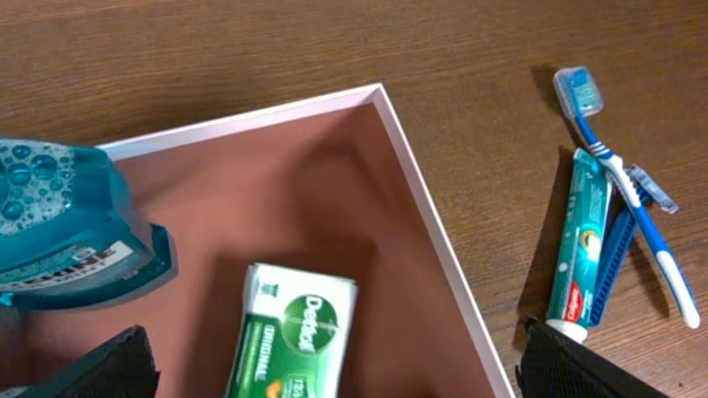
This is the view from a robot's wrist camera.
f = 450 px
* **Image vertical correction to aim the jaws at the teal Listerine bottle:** up
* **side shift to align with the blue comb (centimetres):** right 17.1
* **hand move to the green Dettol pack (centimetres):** left 2.3, down 9.4, forward 8.8
